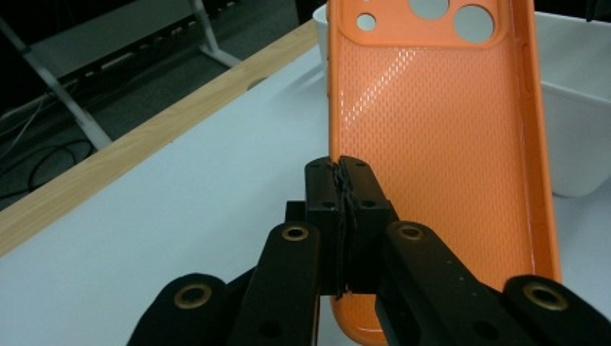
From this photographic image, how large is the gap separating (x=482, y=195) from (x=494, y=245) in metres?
0.016

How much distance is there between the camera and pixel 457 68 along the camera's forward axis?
10.7 cm

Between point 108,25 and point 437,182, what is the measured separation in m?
1.747

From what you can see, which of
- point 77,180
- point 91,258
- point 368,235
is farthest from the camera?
point 77,180

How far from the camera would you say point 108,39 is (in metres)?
1.439

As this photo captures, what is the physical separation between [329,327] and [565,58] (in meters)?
0.286

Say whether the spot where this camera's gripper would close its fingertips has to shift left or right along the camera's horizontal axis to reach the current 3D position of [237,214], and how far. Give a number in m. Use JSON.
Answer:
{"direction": "left", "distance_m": 0.071}

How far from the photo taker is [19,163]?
4.613ft

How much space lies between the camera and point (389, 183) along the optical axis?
0.331 feet

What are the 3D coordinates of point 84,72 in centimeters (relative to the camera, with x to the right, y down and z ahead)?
(-128.0, -58.3, 179.4)

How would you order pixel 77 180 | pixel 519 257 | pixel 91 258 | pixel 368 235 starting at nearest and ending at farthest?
pixel 368 235 → pixel 519 257 → pixel 91 258 → pixel 77 180

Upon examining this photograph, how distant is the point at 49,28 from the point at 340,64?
6.156ft

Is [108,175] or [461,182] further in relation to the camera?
[108,175]

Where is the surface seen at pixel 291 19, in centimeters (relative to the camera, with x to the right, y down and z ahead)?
(-9.0, -99.7, 201.9)

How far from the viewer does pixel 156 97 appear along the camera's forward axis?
1.625 m

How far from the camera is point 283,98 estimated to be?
38.3 centimetres

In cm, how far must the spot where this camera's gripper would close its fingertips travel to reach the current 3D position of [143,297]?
20.6

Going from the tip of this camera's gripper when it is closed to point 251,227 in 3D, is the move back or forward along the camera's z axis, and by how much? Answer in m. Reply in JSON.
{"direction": "forward", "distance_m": 0.156}

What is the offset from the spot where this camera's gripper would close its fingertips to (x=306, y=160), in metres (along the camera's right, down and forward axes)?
(-0.009, -0.020, 0.198)

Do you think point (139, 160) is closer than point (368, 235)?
No

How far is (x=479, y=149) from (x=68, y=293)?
308mm

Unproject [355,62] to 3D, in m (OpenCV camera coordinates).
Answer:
(0.017, -0.038, 0.106)

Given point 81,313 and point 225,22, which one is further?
point 225,22

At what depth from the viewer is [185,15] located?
163.9cm

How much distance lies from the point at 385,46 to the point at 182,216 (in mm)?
242

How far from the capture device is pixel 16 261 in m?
0.278

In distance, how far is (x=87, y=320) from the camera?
0.234 m
